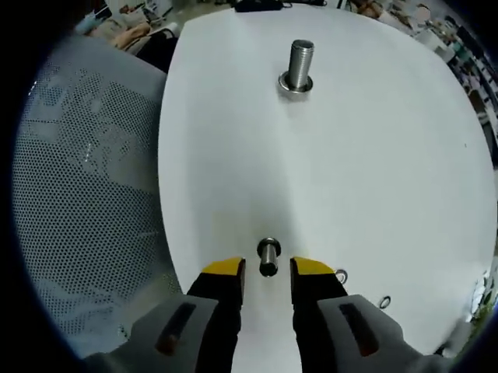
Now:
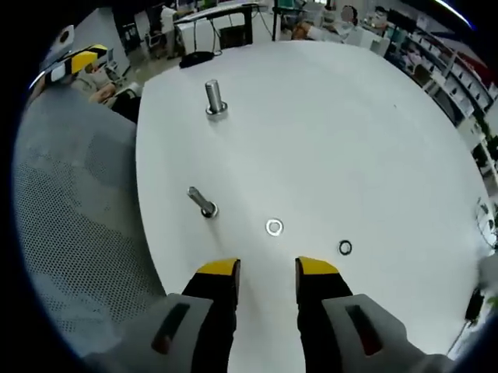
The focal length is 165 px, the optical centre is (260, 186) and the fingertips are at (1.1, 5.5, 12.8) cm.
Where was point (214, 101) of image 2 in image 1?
[297, 71]
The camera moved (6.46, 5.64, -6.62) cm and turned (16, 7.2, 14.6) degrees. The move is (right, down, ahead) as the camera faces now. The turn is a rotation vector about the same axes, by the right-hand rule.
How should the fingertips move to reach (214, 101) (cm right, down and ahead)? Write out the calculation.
In image 1: (297, 71)
Lens distortion: too large to triangulate
Depth ≈ 22.0 cm
Right of the camera ≈ -7.0 cm
Down from the camera ≈ -13.0 cm
Offset = (right, down, depth) - fingertips = (-7.0, -13.0, 22.0) - (1.1, 5.5, 12.8) = (-8.1, -18.5, 9.2) cm
Would closing now pinch that exact spot? no
